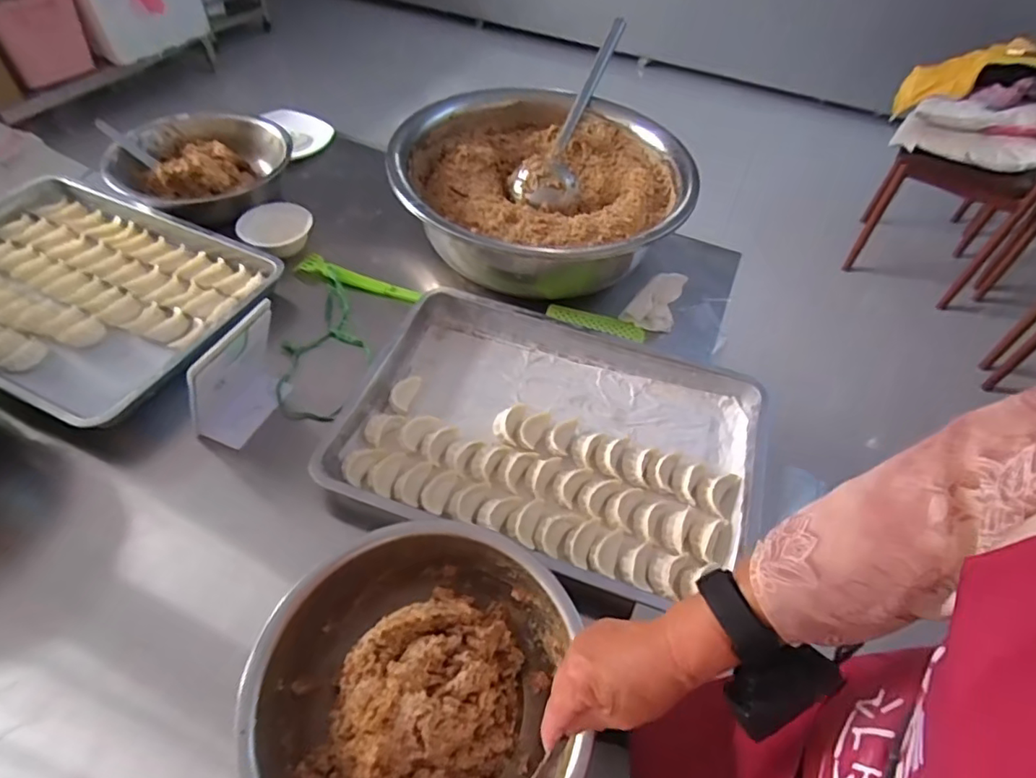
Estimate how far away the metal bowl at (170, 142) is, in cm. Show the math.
Edges: (101, 168), (291, 152)
Real size ~ 33.3 cm
Size in pixels = sqrt((291 - 101)**2 + (168 - 152)**2) = 191 px
Focal length ~ 550 px
Depth = focal length * real size / size in pixels = 550 * 33.3 / 191 = 95.9 cm
